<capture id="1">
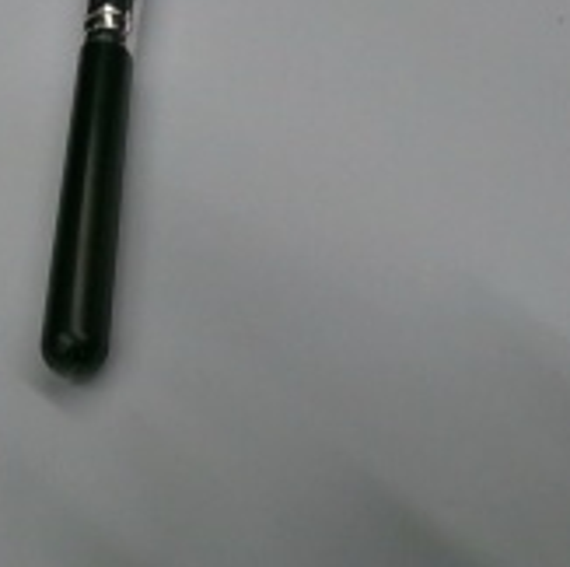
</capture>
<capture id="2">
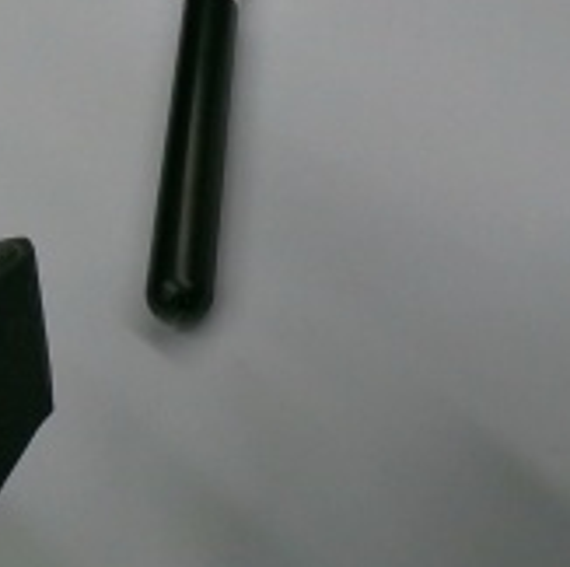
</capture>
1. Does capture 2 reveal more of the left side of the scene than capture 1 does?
Yes
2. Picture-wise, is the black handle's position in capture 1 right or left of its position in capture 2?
Left
